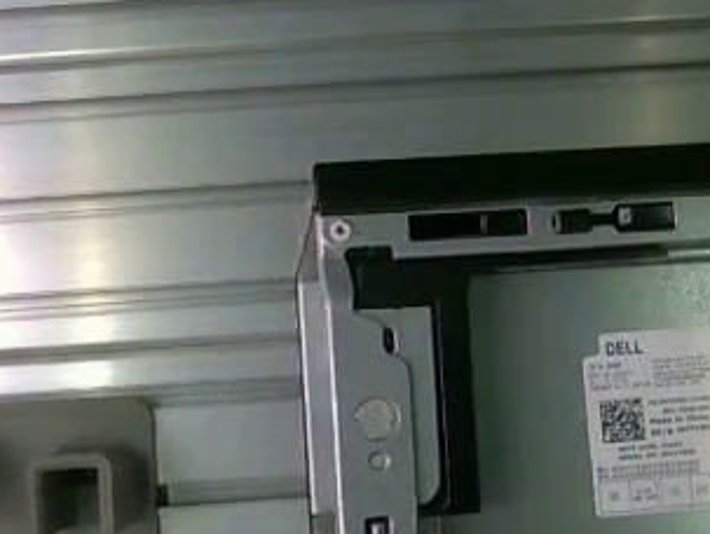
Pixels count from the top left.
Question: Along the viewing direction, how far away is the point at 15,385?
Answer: Around 36.1 cm.

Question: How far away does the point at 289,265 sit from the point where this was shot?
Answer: Estimated at 37.6 cm.

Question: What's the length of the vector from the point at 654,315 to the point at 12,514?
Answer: Around 25.5 cm, point to point.

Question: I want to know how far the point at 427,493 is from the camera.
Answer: It's 20.0 cm away.

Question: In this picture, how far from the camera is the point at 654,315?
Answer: It's 22.1 cm away.

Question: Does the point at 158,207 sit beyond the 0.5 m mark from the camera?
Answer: No.

